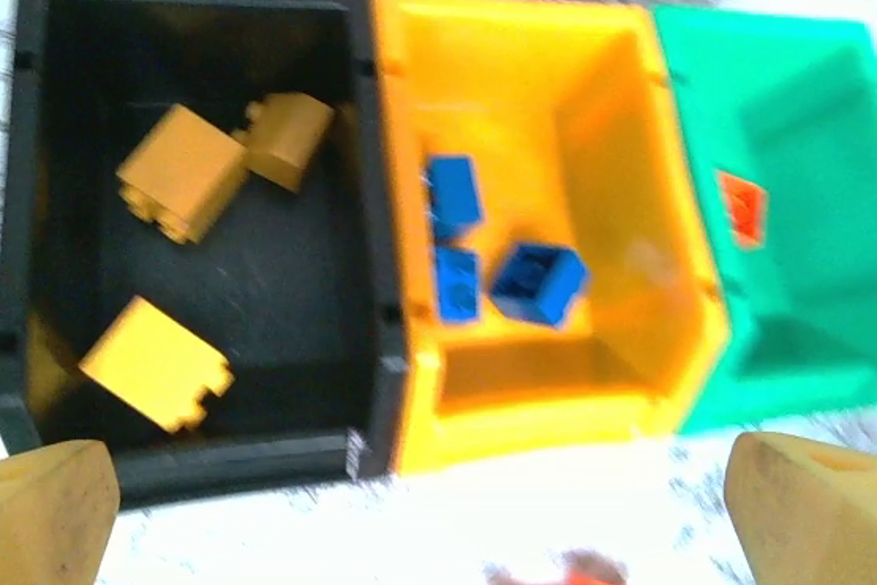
Q: For someone standing behind the camera and facing the same way, is the yellow lego at (x=147, y=361) to their right or left of the blue lego at (x=541, y=277)?
A: left
Q: If the centre marker had to be moved to sit on the black container at (x=285, y=285), should the marker go right or left?
A: left
Q: Seen from the wrist camera, if a straight sideways move brings the gripper against the yellow lego at (x=147, y=361), which side of the yellow lego at (x=147, y=361), right or left, stays untouched?
A: left
